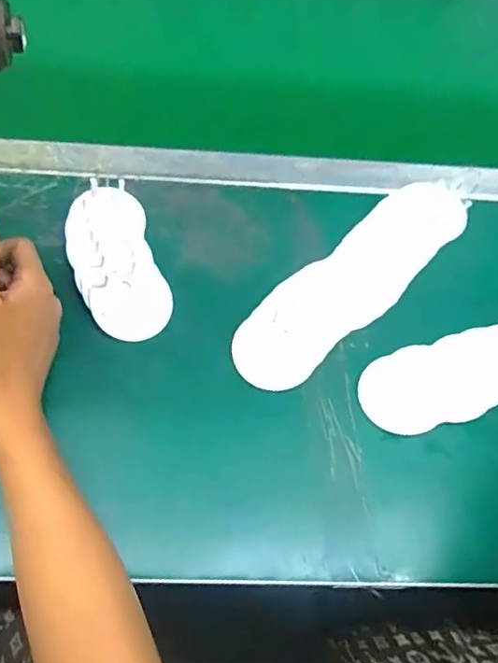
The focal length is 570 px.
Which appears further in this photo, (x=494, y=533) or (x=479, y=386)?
(x=479, y=386)

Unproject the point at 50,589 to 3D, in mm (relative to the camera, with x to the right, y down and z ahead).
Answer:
(-116, 152, 304)

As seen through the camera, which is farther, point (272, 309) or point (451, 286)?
point (451, 286)

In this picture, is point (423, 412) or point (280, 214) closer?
point (423, 412)

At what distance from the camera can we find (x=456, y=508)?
0.43 meters

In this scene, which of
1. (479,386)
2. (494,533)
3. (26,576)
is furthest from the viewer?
(479,386)

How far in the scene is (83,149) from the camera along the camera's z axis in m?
0.53

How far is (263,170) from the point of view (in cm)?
56.3

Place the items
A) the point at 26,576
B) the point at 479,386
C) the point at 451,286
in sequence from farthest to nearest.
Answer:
the point at 451,286 > the point at 479,386 > the point at 26,576

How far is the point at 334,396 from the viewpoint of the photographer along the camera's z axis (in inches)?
17.91

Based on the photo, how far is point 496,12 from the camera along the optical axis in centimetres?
80.2

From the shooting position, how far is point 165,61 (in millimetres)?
690

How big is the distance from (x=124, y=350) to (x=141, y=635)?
0.21 m

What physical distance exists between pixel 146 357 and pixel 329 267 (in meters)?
0.17

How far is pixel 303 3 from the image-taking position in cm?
73.0

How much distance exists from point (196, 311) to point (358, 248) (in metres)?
0.15

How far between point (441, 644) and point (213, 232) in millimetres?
426

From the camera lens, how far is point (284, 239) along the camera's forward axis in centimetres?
51.2

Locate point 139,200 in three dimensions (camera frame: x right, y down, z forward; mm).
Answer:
(-99, -110, 511)

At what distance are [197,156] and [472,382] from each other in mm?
306

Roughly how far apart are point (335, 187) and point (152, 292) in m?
0.21

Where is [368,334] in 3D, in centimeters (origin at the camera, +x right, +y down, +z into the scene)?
(9.0, 0.8, 48.8)

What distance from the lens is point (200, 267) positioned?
0.48 metres
